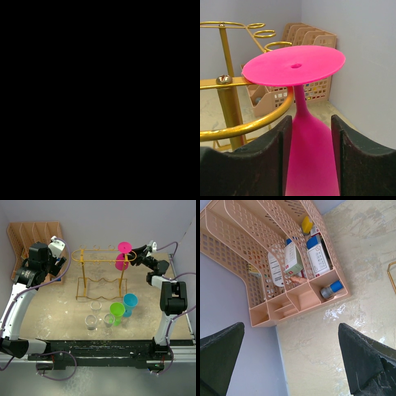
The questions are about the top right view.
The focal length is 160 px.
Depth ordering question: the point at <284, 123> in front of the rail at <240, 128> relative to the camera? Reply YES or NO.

NO.

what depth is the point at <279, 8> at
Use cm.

75.9 centimetres.

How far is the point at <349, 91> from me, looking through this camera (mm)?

564 millimetres.

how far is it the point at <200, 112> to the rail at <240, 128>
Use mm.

655 millimetres.

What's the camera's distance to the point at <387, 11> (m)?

0.371 metres.

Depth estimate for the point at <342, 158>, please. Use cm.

8.8 centimetres.

